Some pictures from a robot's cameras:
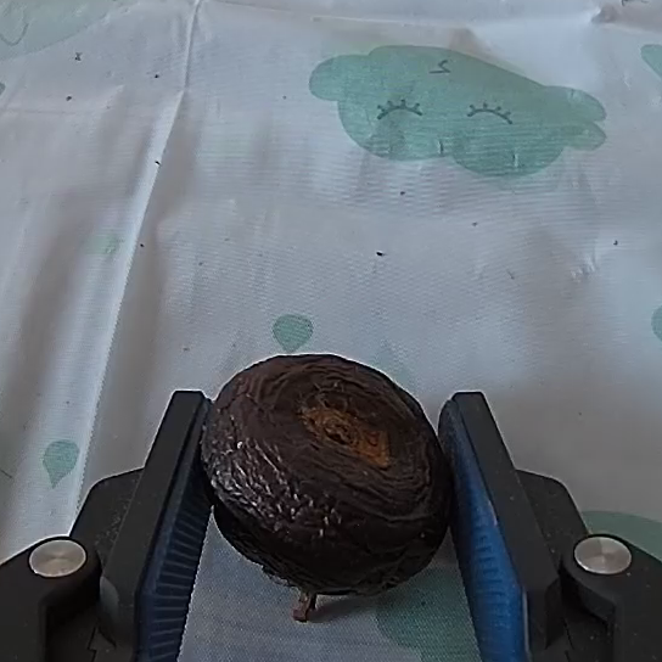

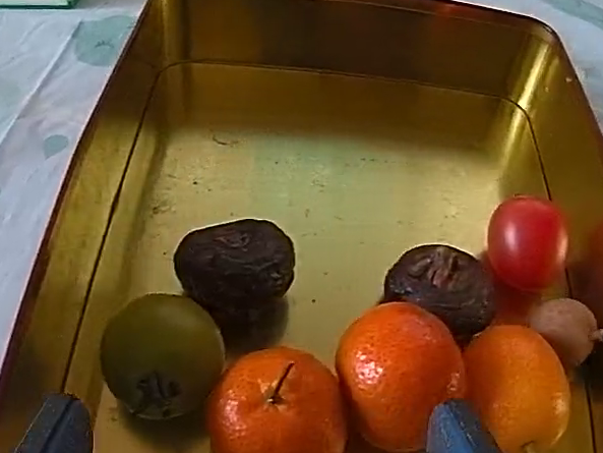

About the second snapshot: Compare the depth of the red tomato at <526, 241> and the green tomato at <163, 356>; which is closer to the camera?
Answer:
the green tomato
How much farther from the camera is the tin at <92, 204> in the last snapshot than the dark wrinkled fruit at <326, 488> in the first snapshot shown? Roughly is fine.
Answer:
11 centimeters
